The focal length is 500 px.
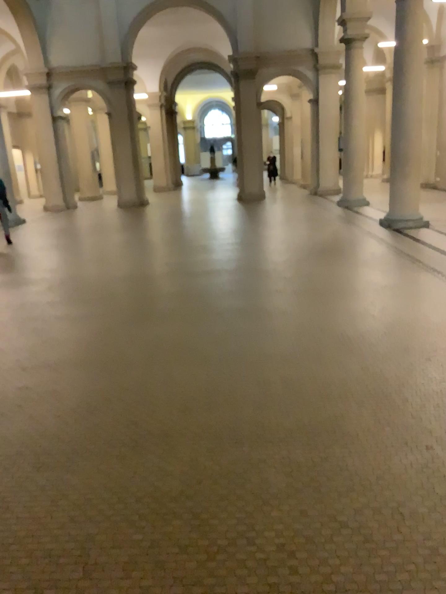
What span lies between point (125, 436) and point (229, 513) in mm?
907

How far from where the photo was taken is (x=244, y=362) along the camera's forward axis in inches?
149

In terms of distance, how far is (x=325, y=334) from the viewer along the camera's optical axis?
4250 millimetres

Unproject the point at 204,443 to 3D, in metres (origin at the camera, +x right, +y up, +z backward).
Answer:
(-0.10, -0.84, -2.75)

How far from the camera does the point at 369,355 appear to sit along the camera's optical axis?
12.4 ft

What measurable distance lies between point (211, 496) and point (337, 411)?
1.05 metres

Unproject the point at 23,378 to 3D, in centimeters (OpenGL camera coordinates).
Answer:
(-148, -66, -372)

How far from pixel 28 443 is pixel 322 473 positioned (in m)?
1.66

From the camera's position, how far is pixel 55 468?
259cm

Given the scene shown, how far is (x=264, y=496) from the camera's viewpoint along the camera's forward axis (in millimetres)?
2277

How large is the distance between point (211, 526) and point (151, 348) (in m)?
2.18

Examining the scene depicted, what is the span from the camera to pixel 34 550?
6.72 feet

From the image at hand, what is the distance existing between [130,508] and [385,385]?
185 cm

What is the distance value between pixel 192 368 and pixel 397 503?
6.08 feet

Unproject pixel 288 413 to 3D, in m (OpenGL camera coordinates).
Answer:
(0.40, -0.74, -3.02)

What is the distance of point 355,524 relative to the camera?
6.84ft

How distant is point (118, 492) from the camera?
93.3 inches

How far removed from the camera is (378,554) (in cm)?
193
